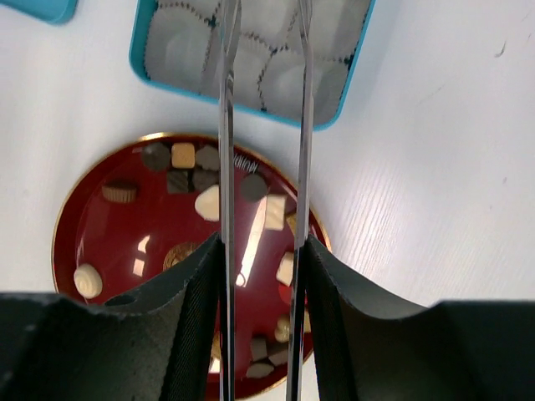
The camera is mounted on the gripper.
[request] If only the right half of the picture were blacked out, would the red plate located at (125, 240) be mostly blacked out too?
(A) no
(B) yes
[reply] A
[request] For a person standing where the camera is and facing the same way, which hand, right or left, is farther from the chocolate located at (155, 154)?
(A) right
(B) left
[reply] A
